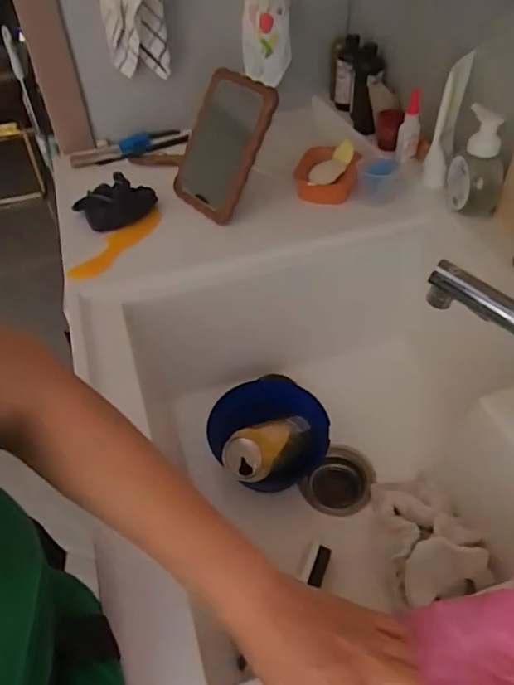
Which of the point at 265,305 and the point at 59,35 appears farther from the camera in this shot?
the point at 59,35

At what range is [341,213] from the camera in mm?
899

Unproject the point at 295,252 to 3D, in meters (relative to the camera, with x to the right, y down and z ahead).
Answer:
(0.059, -0.138, 0.818)

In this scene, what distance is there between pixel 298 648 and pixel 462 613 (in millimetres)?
165

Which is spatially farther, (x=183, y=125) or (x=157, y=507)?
(x=183, y=125)

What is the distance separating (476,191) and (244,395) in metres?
0.451

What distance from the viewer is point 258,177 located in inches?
35.88

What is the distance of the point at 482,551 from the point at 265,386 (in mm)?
360

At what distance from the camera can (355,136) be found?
1.003 m

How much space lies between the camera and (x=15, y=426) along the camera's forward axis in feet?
1.197

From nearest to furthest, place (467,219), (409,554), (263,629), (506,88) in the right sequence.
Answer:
(263,629), (409,554), (506,88), (467,219)

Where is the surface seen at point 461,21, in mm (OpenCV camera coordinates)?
(434, -683, 1130)

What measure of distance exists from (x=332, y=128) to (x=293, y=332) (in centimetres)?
45.1

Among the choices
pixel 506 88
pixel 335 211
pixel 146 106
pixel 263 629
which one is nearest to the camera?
pixel 263 629

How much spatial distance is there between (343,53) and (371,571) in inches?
36.34

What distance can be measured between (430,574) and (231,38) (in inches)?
39.10

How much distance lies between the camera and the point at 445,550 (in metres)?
0.594

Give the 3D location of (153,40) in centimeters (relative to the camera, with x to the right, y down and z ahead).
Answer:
(-18.8, -55.0, 96.8)

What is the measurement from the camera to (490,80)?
0.718 m

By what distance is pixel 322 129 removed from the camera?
1077 mm

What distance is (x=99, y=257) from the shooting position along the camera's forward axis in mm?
803

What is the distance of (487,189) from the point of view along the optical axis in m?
0.763

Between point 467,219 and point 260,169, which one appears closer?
point 467,219
